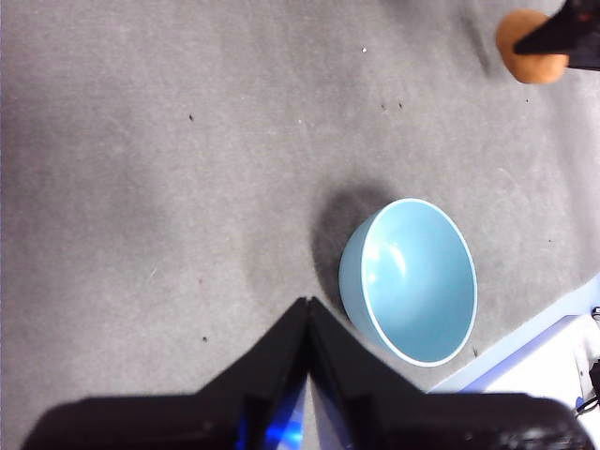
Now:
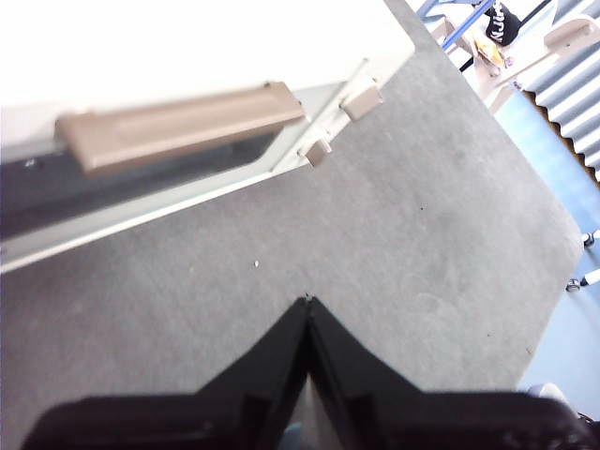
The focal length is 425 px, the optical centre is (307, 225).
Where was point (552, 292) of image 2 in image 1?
out of view
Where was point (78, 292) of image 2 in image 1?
out of view
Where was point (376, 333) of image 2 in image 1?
[451, 176]
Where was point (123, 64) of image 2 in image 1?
out of view
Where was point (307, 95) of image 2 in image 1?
out of view
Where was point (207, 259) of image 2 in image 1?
[322, 19]
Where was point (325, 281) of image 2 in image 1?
[420, 105]
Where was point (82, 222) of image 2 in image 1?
out of view
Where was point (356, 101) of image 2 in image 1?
out of view
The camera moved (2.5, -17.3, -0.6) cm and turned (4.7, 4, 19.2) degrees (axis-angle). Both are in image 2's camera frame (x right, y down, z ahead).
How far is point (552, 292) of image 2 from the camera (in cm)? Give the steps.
In image 1: out of view, so can't triangulate
Estimated depth: about 67.2 cm
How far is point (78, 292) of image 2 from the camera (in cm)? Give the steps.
In image 1: out of view, so can't triangulate
Estimated depth: about 32.9 cm
